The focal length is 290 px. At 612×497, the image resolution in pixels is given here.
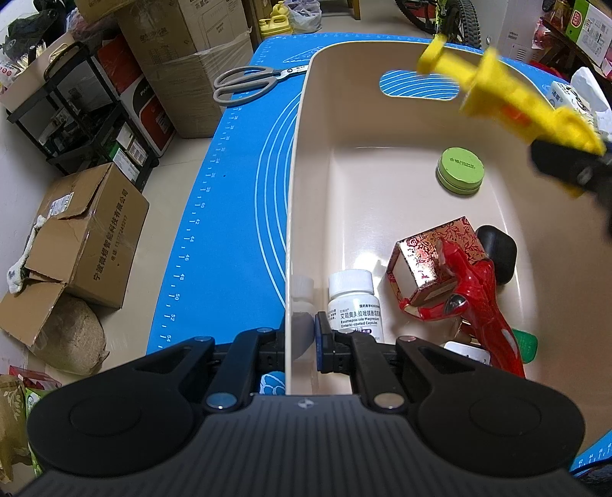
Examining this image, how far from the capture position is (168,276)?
0.251m

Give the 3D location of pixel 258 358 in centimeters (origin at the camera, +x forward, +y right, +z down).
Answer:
(9.1, -1.6, 3.7)

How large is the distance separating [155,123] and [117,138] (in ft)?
0.631

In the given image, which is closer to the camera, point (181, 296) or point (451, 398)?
point (451, 398)

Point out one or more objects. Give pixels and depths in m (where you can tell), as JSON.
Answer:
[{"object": "red toy car", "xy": [474, 306], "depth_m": 0.142}, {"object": "beige bin", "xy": [302, 161]}, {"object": "patterned red-and-gold box", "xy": [432, 260], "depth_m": 0.167}, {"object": "green round tin", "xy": [459, 172], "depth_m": 0.240}, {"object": "white pill bottle", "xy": [354, 306], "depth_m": 0.184}]

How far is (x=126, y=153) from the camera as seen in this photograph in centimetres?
81.5

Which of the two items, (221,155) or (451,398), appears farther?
(221,155)

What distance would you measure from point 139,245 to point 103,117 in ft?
1.522

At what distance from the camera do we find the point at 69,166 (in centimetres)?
72.0

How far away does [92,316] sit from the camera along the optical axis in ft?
2.214

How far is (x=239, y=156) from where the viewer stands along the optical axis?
305 mm

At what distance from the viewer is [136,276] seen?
0.771 m

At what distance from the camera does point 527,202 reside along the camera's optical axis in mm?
203

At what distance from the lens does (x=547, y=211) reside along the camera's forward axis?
17.5cm

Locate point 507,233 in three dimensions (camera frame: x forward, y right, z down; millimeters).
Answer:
(226, 193, -16)

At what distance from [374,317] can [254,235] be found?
134 mm

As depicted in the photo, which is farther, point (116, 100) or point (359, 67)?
point (116, 100)

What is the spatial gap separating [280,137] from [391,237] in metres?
0.174
